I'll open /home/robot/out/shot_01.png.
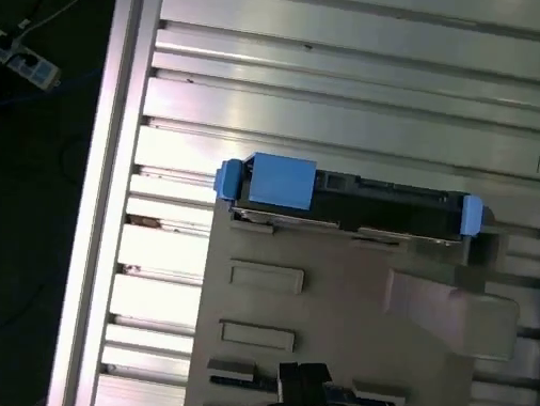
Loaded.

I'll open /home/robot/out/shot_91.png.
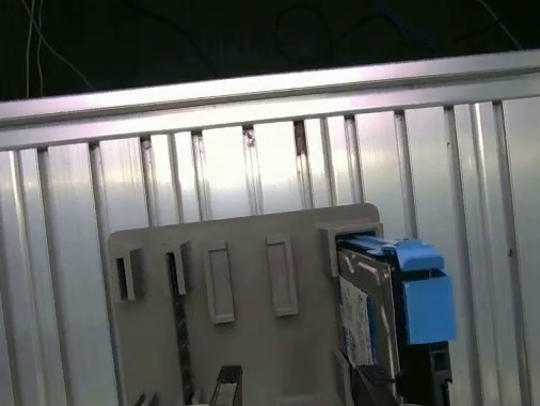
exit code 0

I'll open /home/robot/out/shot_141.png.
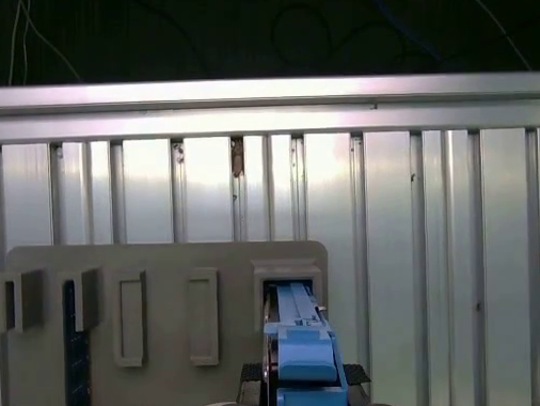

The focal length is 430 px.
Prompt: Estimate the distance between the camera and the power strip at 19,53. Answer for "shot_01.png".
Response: about 1.145 meters

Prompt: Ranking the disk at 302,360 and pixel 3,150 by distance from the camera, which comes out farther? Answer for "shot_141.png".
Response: pixel 3,150

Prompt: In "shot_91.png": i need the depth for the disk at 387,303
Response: about 0.182 meters

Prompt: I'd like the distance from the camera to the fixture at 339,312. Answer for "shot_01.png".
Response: about 0.322 meters

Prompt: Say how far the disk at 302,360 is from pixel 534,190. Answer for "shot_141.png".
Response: about 0.239 meters

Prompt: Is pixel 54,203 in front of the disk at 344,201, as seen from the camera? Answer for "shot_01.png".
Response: no

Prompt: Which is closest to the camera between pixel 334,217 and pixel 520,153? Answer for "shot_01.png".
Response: pixel 334,217

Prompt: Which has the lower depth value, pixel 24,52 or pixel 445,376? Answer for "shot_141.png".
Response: pixel 445,376

